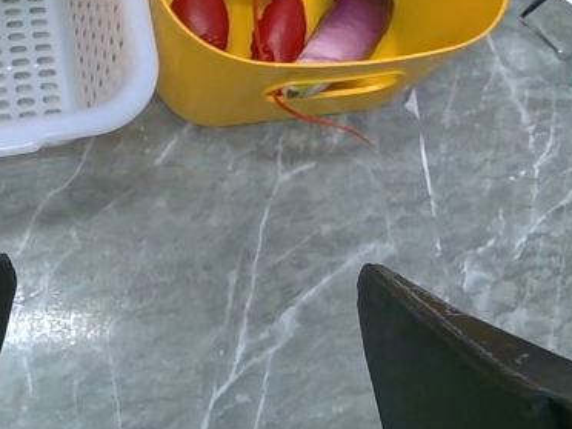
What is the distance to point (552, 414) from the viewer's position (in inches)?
2.79

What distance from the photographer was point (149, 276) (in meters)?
0.364

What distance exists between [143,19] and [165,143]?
11.0 centimetres

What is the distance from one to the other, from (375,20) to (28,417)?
1.065 ft

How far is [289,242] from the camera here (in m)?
0.399

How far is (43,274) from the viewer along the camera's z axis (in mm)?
345

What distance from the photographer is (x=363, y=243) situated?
1.359 feet

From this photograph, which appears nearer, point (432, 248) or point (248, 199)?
point (248, 199)

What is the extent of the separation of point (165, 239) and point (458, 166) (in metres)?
0.221

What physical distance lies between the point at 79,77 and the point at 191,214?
0.370ft

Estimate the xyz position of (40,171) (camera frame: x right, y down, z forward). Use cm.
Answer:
(-15.3, -2.7, 36.1)

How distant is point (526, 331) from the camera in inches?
17.04

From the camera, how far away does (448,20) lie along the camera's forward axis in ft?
1.300

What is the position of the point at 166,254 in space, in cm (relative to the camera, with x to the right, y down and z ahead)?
(-7.5, 2.5, 37.1)

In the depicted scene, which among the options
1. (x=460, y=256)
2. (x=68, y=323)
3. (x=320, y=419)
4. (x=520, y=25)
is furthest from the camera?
(x=520, y=25)

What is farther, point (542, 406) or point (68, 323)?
point (68, 323)

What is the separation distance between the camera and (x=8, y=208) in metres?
0.349

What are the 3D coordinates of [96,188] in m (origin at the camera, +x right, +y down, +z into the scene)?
(-0.120, -0.016, 0.369)

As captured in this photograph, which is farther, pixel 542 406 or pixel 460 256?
pixel 460 256

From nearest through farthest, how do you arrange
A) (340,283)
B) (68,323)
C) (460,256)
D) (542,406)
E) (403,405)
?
(542,406)
(403,405)
(68,323)
(340,283)
(460,256)

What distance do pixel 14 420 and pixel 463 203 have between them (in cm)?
32.8

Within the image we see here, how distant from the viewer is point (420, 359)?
4.35 inches

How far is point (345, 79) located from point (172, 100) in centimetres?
10.9
